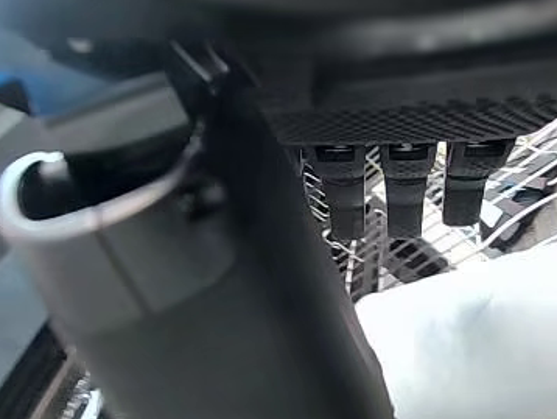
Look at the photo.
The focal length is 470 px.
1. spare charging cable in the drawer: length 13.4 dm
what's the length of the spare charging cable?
The spare charging cable is 13.4 dm long.
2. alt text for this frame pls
Close-up wrist camera view of dark gripper parts above a white wire rack, with a white object at the lower right.
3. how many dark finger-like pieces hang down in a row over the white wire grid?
There are three of them.
4. 90 millimetres — is pixel (274, 189) closer than that to the camera?
yes
5. does pixel (168, 245) sit closer to the lens than the spot near (504, 340) does
yes
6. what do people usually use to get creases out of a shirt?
a clothes iron
7. please estimate depth for pixel (302, 340)
In mm, please. Leave out the unit.
60
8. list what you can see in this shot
Black gripper parts with dark finger-like pieces, a large blurry grey and black part up close, a white wire rack, and a smooth white object at the lower right.
